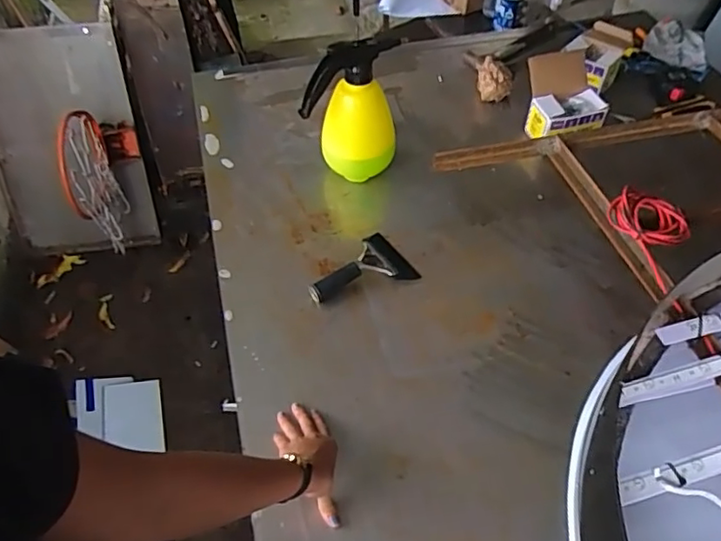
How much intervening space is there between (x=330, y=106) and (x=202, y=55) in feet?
4.276

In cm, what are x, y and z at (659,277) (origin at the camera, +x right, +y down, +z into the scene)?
(46.3, 1.1, 90.0)

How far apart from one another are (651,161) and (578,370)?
1.700ft

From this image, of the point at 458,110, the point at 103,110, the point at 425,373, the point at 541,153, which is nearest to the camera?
the point at 425,373

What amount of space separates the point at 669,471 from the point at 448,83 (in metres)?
0.990

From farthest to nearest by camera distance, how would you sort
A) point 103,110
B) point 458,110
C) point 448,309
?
point 103,110 > point 458,110 > point 448,309

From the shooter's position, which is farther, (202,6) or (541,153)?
(202,6)

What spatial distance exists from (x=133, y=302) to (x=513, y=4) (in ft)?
5.096

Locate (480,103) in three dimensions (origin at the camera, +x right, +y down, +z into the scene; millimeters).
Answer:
(274, -380, 1329)

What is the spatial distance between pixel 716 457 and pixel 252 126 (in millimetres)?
1053

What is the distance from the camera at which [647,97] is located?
137.3 centimetres

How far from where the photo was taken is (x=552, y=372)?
871 mm

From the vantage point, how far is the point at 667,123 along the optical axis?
3.722ft

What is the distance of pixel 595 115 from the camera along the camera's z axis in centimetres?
116.3

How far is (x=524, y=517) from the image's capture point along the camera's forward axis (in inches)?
28.75

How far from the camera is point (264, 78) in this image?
1.398m

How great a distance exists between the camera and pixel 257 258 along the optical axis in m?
1.030

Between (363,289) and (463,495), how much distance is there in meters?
0.361

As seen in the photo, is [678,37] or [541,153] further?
[678,37]

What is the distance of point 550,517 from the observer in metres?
0.730

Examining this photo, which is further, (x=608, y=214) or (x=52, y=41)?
(x=52, y=41)

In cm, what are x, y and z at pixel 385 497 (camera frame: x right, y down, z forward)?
(3.2, 29.3, 74.9)

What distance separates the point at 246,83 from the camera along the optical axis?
1.401 m
